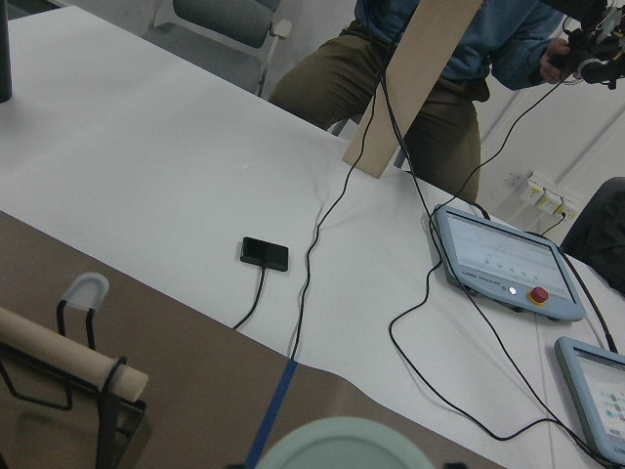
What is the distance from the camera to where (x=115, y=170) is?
71.7cm

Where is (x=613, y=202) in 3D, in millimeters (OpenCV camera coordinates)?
(757, -85, 1135)

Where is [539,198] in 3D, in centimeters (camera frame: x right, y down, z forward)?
(111.9, -18.5, 223.3)

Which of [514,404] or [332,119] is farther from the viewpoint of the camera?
[332,119]

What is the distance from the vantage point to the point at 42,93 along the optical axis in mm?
785

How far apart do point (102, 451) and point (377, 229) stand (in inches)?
26.20

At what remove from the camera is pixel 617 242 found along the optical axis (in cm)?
104.5

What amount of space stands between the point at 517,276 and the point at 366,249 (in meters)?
0.305

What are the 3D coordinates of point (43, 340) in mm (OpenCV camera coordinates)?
(-126, 49, 212)

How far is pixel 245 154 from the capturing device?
87.8 cm

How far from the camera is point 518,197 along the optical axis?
91.07 inches

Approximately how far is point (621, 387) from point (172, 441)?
74.7cm

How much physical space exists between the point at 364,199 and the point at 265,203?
0.744ft

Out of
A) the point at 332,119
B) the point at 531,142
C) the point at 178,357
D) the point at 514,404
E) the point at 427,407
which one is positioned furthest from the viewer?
the point at 531,142

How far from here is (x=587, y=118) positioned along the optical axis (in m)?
2.026

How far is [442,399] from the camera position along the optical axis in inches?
25.10

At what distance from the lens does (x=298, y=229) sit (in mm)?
781

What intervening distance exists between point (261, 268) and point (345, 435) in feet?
1.645

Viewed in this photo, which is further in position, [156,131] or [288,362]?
[156,131]

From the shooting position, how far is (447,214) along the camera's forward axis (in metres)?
0.935

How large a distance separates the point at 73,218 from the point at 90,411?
0.343 metres

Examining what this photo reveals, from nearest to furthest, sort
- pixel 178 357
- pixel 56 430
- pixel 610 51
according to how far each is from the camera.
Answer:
pixel 56 430 < pixel 178 357 < pixel 610 51
